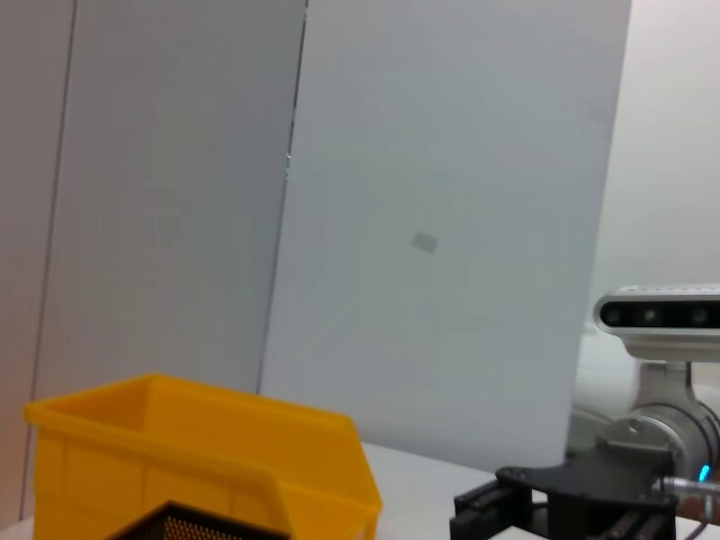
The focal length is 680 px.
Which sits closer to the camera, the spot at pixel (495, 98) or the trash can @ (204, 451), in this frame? The trash can @ (204, 451).
